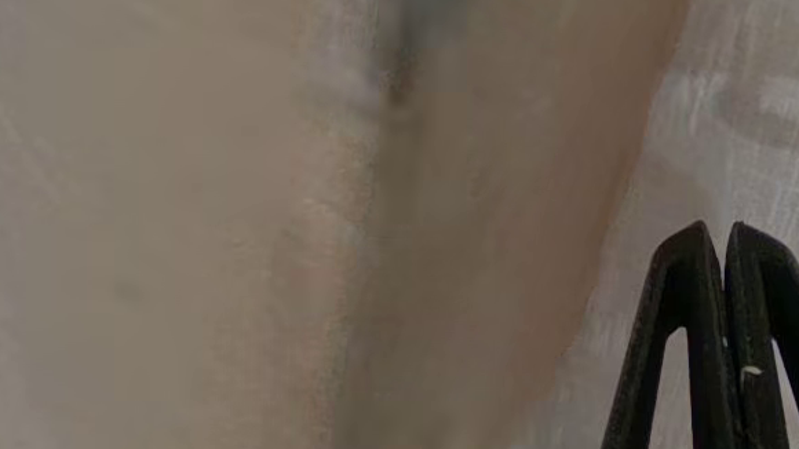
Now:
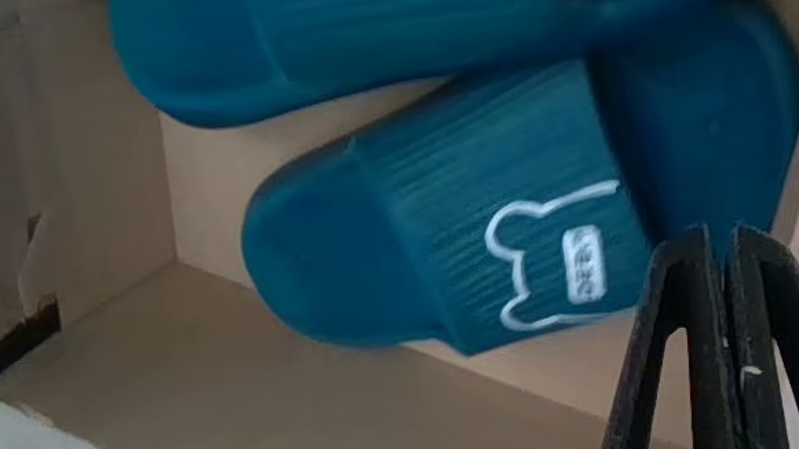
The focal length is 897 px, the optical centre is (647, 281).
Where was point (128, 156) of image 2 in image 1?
out of view
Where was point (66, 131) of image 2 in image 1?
out of view
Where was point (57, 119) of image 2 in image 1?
out of view
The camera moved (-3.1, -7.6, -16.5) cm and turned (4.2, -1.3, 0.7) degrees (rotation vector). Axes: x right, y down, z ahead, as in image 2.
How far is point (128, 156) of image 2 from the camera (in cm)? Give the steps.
Same point in image 1: out of view, so can't triangulate
Depth ≈ 38.0 cm
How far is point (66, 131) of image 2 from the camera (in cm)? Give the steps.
Same point in image 1: out of view, so can't triangulate
Depth ≈ 35.0 cm
